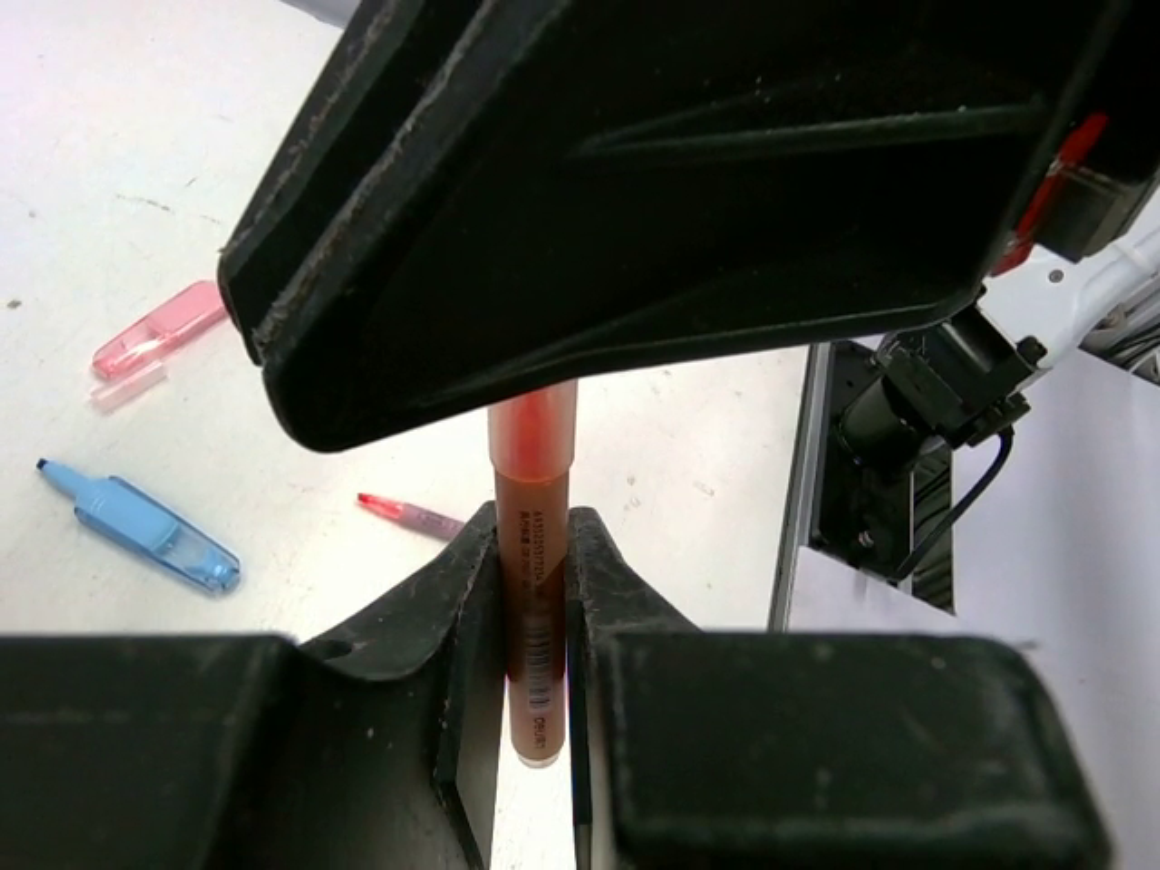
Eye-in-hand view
The range from the camera to the blue pen near column 142, row 522 is 349 millimeters.
Measured along its longest side, the blue pen near column 142, row 522 is about 117 millimeters.
Relative to the camera, the orange pen near column 531, row 454 sits at a depth of 100 millimeters.
The width across the blue pen near column 142, row 522 works out to 28 millimeters.
